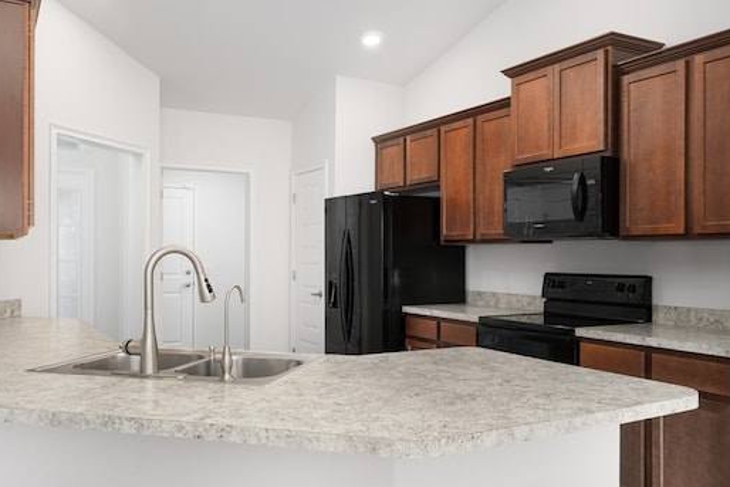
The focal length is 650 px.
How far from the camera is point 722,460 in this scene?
8.51ft

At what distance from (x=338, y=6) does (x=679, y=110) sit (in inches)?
96.6

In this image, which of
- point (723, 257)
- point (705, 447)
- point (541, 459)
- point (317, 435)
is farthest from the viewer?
point (723, 257)

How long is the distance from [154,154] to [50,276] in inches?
65.4

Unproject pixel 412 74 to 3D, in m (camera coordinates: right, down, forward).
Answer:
(0.41, -1.45, 5.57)

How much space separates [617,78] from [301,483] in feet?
8.90

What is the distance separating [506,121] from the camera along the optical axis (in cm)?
414

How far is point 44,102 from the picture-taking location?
12.8 ft

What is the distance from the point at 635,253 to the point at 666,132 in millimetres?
788

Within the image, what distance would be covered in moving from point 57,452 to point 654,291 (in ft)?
9.84

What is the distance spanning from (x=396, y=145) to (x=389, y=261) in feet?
3.68

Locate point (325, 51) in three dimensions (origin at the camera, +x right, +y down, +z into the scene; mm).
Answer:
(-307, -1502, 5093)

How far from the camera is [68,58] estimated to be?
13.6ft

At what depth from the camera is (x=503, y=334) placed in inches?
143

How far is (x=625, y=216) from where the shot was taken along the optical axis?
10.8 feet

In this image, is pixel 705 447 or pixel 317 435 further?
pixel 705 447

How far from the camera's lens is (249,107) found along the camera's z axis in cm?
609

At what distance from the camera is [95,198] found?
6710 mm

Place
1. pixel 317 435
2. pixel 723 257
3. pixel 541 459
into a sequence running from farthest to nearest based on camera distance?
pixel 723 257 > pixel 541 459 > pixel 317 435

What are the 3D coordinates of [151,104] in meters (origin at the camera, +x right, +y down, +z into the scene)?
(-1.75, -1.14, 5.29)

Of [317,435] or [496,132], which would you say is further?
[496,132]

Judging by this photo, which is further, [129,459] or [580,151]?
[580,151]

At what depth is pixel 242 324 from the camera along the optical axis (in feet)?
21.2
